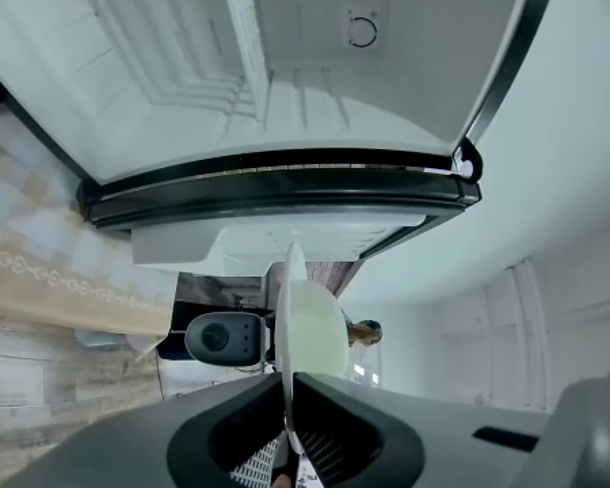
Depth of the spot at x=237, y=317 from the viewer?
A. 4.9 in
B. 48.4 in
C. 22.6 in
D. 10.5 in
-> B. 48.4 in
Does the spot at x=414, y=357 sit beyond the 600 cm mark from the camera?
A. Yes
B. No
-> B. No
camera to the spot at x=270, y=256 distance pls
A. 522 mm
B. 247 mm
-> A. 522 mm
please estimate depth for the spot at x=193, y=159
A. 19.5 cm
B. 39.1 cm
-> A. 19.5 cm
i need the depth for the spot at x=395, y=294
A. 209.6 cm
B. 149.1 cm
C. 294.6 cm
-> A. 209.6 cm
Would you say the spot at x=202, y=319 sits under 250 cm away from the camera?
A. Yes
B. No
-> A. Yes
